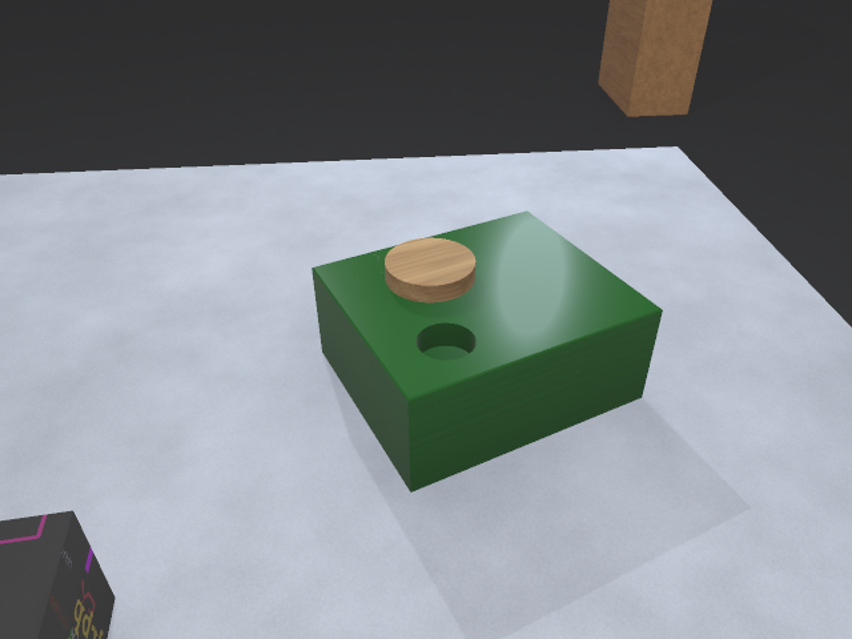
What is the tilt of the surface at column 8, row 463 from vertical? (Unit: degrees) 90
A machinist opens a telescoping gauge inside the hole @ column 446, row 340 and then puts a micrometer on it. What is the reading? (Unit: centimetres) 2
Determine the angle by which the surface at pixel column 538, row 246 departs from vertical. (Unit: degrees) 90
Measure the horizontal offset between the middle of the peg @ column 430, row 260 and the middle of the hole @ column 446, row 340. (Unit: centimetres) 4
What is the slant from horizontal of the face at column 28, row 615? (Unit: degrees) 0
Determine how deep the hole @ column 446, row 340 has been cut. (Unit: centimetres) 1
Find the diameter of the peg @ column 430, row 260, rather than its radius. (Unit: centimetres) 3
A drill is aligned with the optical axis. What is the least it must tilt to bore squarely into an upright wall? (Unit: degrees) 36
